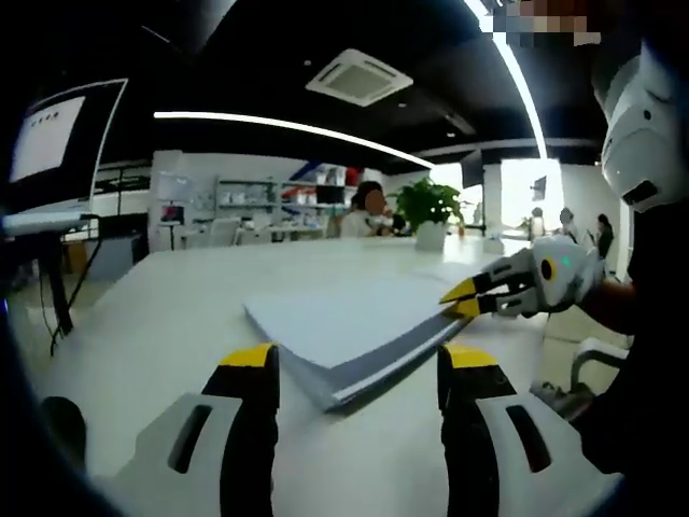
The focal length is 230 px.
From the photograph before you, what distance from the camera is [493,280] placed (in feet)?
0.751

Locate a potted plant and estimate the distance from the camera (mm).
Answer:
(429, 204), 919 mm

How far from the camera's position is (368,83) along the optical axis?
210.8 centimetres

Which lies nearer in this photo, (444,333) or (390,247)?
(444,333)

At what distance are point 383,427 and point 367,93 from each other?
305.9 cm

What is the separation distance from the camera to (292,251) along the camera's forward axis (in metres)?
0.887

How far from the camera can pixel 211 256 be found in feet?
2.360

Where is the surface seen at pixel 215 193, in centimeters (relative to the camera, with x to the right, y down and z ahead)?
(-314.3, -132.3, 431.2)

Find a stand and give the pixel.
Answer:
(61,289)

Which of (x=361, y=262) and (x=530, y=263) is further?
(x=361, y=262)

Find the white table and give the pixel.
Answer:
(162, 311)

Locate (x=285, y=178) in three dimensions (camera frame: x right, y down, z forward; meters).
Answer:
(-1.779, -1.883, 5.410)

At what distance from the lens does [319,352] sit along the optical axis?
17.7cm

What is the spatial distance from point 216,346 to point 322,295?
177 mm

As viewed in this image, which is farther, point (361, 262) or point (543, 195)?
point (543, 195)

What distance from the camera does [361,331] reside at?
0.728 feet

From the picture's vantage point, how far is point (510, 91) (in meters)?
2.147

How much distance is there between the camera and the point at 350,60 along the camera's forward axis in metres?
1.677

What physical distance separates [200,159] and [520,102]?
641.8 centimetres

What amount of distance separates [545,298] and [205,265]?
757 mm
